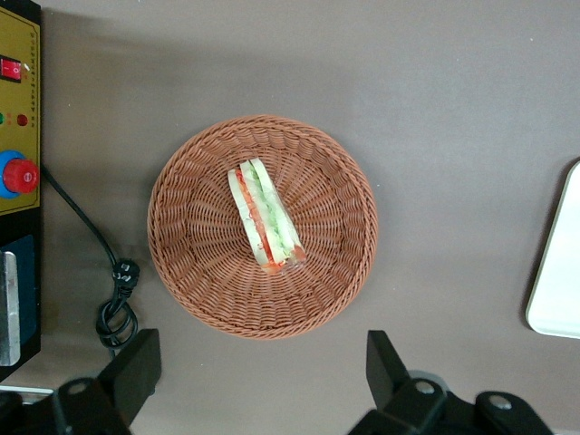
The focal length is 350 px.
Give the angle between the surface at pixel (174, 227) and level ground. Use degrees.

59

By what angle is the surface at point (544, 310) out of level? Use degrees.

2

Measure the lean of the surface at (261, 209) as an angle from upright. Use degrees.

44

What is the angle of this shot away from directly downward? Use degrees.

12

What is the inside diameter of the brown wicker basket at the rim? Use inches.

10.7

